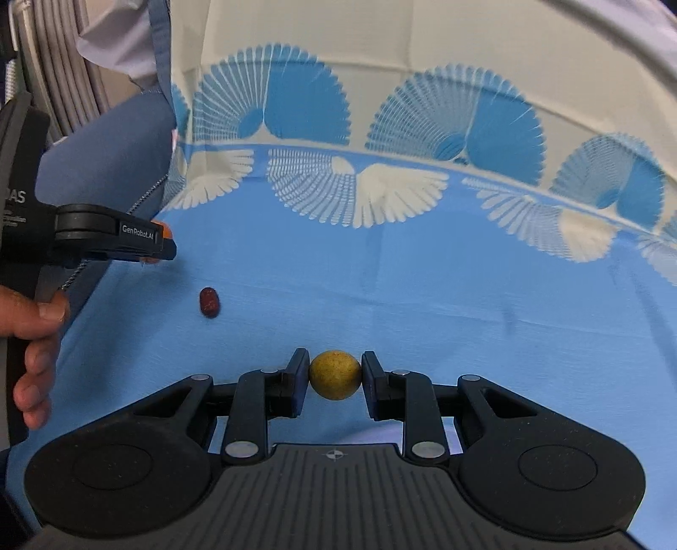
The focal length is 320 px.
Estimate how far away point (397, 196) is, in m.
0.417
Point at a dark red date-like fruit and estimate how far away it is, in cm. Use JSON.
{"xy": [210, 306], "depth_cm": 30.1}
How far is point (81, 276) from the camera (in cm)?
31.2
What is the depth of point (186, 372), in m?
0.268
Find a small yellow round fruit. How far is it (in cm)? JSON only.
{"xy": [334, 371], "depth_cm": 13.1}
